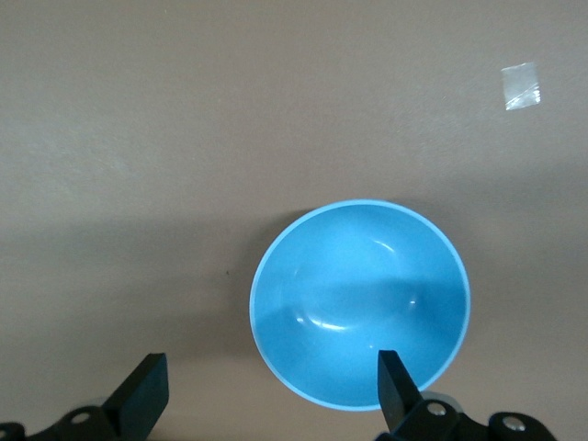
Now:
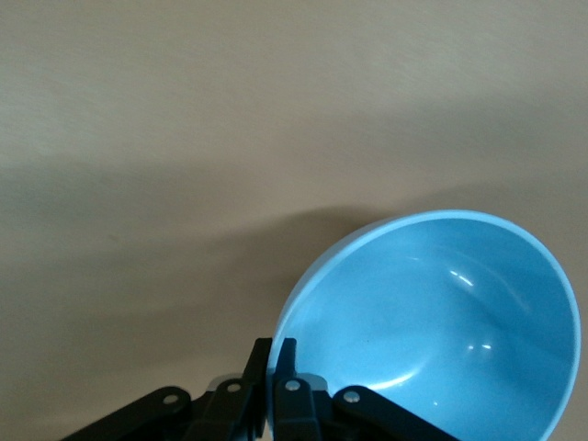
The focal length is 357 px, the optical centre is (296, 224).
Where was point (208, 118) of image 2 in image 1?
[301, 192]
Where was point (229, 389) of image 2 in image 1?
on the gripper
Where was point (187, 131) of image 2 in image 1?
[287, 201]
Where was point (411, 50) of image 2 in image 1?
[446, 149]
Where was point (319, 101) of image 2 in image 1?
[379, 183]
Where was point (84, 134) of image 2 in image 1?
[216, 201]
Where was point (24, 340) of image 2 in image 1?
[154, 346]
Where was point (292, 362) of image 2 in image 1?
on the gripper
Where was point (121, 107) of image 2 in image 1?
[244, 183]
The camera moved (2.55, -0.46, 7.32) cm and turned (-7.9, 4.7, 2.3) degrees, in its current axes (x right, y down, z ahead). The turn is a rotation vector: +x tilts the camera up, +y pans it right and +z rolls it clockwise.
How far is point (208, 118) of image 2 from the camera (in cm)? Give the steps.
Same point in image 1: (301, 192)
Lens distortion: small
Without the rotation = (301, 192) rotated by (7.9, -4.7, -2.3) degrees = (269, 142)
Parallax in x = 269 - 208 = 61 px
Pixels from centre = 269 - 296 = -27 px
Depth = (focal length · move right - pixels from centre · move ahead) / parallax = (357 · 2.55 - (-27) · 7.32) / 61 = (910.35 - (-197.64)) / 61 = 1107.99 / 61 = 18.2 cm
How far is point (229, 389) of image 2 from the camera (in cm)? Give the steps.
Same point in image 1: it moves with the camera, so can't triangulate
Estimated depth ≈ 11.7 cm
